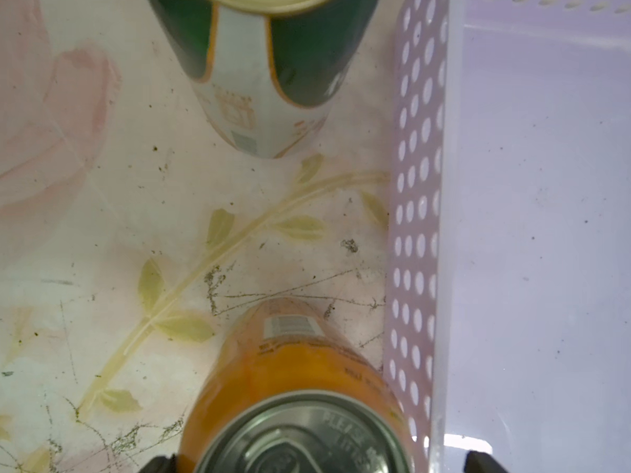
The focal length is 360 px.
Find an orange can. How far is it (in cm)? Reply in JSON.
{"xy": [293, 468], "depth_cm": 8.1}
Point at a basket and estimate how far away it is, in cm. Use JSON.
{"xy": [608, 336], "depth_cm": 22.1}
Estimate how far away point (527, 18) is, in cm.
19.3
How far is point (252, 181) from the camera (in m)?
0.189
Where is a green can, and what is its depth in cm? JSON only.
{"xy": [265, 29], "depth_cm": 8.0}
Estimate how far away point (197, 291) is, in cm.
18.9
